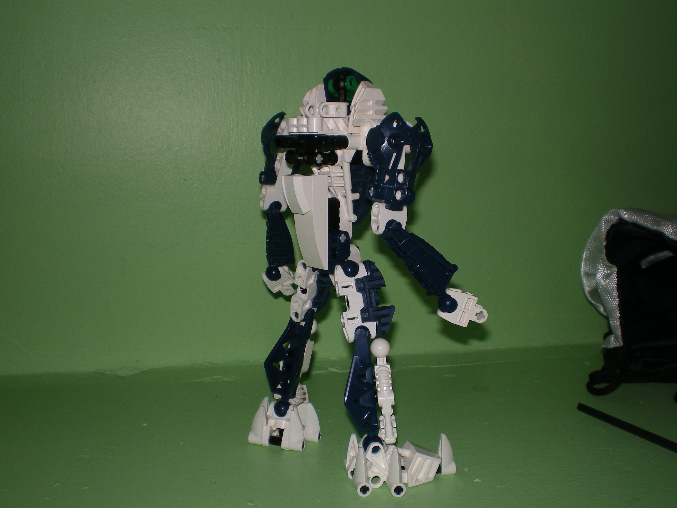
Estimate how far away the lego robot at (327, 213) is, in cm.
40.8
